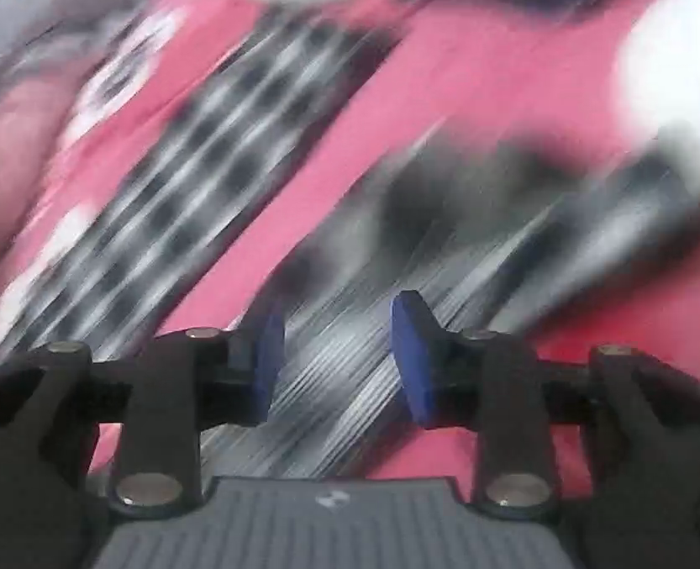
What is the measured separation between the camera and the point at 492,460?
0.223 feet

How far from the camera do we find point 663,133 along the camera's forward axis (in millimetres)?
209

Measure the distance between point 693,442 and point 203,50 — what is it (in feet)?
2.142

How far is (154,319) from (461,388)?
32.4 centimetres

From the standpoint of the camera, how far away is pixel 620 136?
22.2cm

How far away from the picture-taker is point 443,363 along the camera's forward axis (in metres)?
0.096

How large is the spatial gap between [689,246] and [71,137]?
80.9 centimetres

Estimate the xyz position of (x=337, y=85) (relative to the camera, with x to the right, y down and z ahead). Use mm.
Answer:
(-8, -125, 384)

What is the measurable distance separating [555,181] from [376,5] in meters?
0.241

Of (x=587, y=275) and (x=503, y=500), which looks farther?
(x=587, y=275)

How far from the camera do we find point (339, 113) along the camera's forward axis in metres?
0.362

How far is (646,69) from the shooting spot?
0.228m

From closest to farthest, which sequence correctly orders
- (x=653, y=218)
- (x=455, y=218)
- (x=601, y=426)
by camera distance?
(x=601, y=426) → (x=653, y=218) → (x=455, y=218)

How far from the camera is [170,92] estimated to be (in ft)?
2.053

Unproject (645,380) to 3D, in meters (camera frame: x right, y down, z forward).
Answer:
(0.042, 0.015, 0.084)

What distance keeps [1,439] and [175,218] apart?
39.3 centimetres

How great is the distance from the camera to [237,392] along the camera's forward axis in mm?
92

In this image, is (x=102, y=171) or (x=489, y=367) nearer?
(x=489, y=367)

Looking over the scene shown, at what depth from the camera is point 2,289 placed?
25.93 inches

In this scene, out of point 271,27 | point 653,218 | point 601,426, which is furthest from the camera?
point 271,27

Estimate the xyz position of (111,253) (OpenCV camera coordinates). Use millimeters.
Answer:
(-196, -22, 496)

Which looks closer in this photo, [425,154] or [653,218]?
[653,218]

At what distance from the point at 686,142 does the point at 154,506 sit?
0.212 metres
